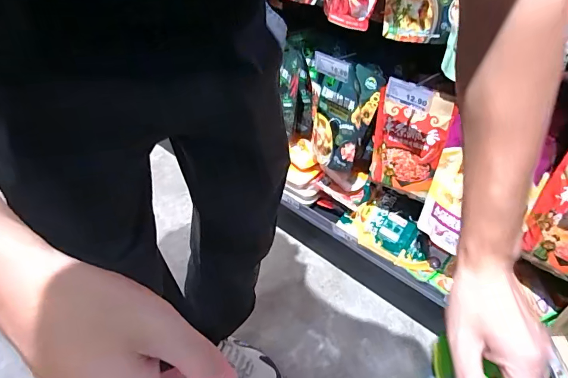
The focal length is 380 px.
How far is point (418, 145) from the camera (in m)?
0.867
